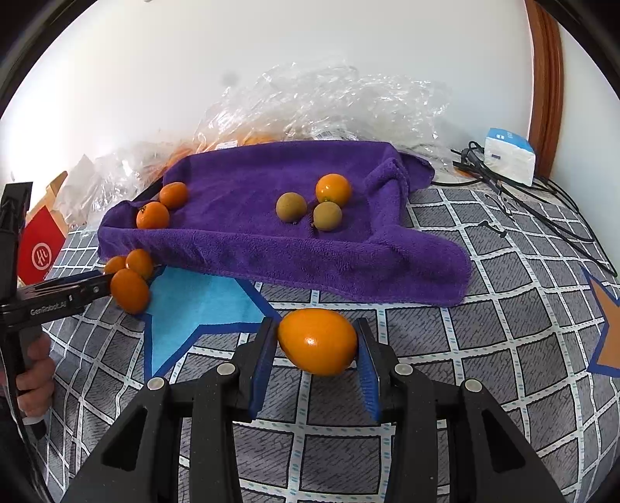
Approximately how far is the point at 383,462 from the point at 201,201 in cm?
30.9

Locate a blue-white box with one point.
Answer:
(510, 154)

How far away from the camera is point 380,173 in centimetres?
19.1

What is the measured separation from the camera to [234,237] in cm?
15.4

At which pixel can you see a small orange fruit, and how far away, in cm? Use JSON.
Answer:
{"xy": [333, 189], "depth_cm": 20.3}

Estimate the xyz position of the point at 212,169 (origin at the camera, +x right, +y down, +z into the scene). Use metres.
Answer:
(-0.160, -0.147, 0.328)

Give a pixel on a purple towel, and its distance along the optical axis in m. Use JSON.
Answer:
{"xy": [271, 240], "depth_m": 0.147}

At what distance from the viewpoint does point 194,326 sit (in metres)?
0.150

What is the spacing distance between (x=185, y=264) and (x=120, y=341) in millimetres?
90

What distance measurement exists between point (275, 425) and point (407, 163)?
0.956 feet

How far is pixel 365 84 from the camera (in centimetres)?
28.7

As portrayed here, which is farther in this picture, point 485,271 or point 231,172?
point 231,172

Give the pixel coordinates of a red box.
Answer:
(39, 251)

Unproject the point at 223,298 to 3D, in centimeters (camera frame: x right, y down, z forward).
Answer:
(-6.6, 2.5, 16.5)

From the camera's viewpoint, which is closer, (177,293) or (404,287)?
(404,287)

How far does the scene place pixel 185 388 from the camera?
0.069m

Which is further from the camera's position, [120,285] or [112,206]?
[112,206]

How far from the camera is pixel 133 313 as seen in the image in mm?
151

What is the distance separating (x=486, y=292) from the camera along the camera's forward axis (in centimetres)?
13.6

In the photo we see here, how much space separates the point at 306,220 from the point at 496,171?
309 millimetres

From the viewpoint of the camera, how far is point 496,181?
0.770 ft
